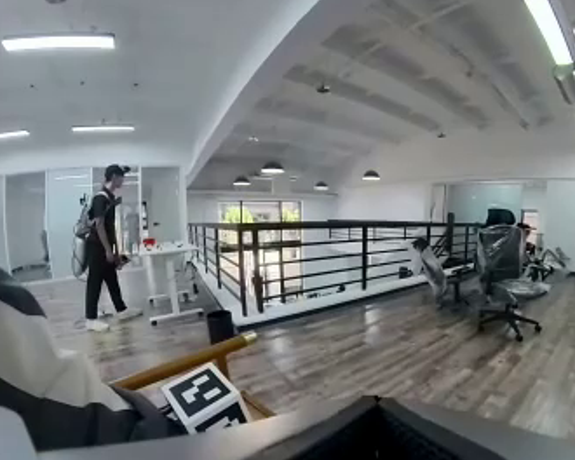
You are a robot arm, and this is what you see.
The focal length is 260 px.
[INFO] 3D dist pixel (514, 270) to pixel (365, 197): 3.7 m
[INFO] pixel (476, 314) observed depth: 2.3 m
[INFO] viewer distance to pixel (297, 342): 2.2 m
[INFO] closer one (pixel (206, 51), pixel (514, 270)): pixel (514, 270)
